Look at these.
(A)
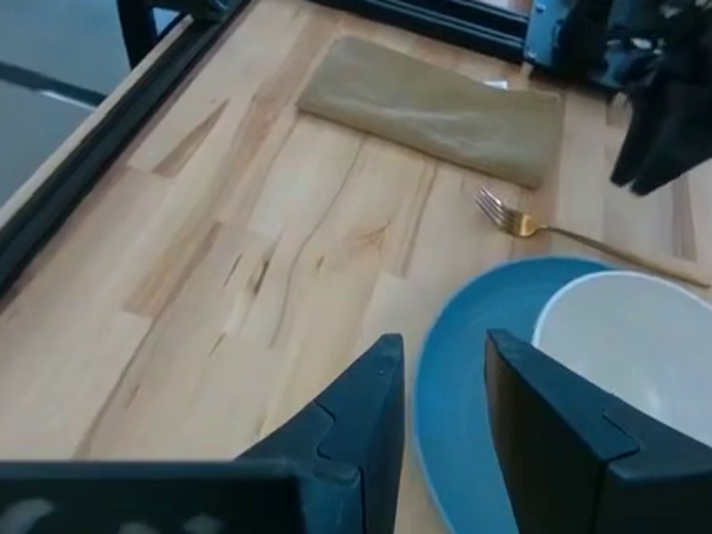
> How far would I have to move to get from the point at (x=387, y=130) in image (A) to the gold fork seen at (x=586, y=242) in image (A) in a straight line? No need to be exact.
0.20 m
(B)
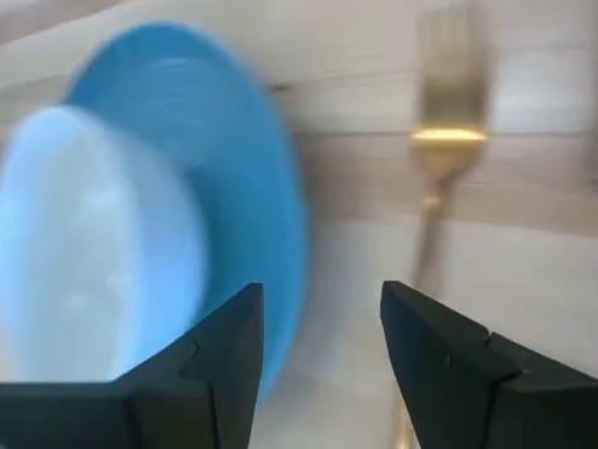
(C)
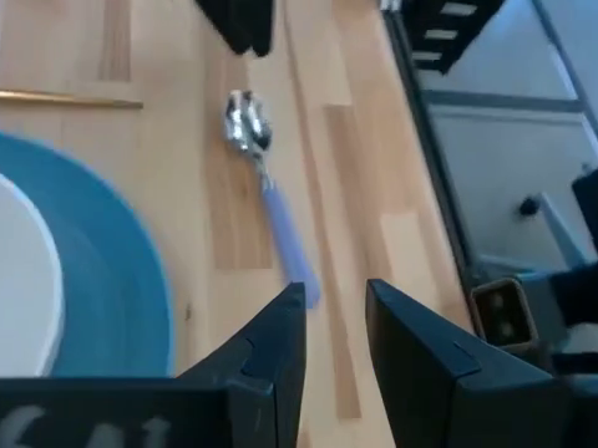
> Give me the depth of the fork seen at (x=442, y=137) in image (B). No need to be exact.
0.17 m
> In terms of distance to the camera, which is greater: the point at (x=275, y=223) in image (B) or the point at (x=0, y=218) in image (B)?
the point at (x=0, y=218) in image (B)
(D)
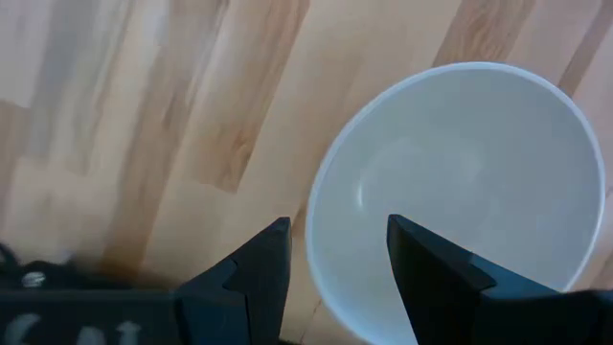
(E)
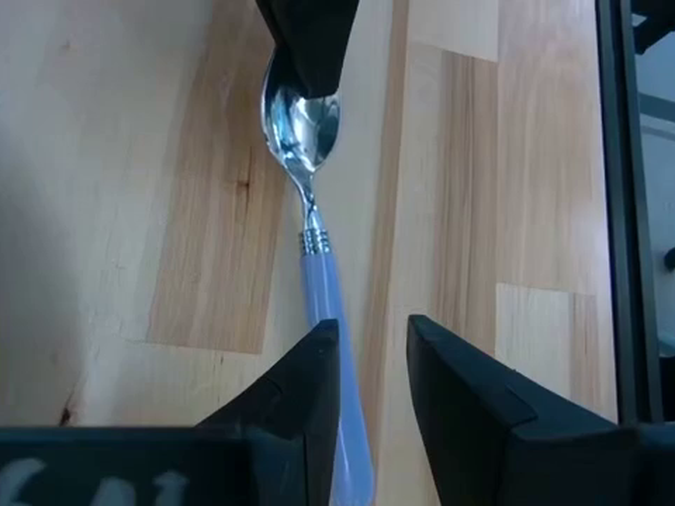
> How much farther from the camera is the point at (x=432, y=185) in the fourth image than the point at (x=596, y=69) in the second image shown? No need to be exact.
0.09 m
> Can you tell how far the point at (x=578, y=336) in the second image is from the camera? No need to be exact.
0.14 m
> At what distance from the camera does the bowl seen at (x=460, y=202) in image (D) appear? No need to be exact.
0.23 m
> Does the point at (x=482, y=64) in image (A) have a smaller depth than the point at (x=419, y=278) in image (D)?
no
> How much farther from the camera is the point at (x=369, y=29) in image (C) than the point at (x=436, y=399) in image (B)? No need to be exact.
0.31 m
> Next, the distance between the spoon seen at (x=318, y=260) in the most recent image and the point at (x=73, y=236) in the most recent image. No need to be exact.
0.08 m
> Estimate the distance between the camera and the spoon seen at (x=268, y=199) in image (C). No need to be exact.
0.28 m
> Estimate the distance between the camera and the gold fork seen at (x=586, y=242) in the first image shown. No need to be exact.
0.45 m
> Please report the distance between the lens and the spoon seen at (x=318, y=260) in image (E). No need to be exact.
0.16 m
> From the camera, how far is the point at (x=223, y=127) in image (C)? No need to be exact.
0.31 m
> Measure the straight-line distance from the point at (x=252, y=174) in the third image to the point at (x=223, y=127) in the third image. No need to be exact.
0.04 m
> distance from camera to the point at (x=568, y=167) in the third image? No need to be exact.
1.68 m
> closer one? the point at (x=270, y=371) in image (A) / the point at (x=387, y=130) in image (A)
the point at (x=270, y=371) in image (A)
